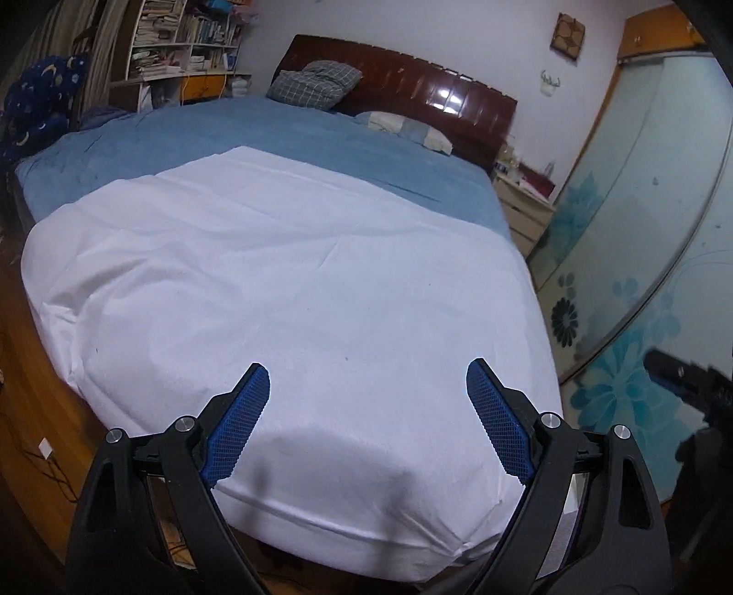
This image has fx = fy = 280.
Let me know the depth of the surface at (346, 124). [cm]
139.5 centimeters

Estimate depth: the bed at (284, 284). [cm]
31.9 centimeters

Which is farther from the spot the photo was taken from, the surface at (555, 185) or the surface at (584, 215)?
the surface at (555, 185)

